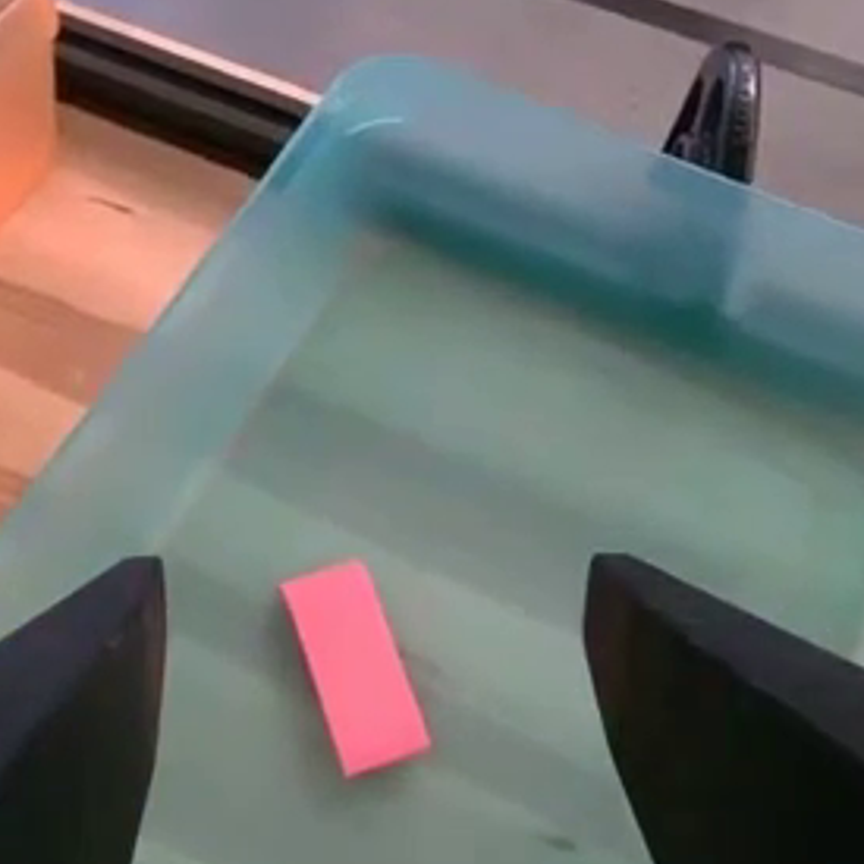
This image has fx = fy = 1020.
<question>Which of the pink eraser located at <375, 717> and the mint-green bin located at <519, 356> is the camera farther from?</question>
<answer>The mint-green bin, by depth.</answer>
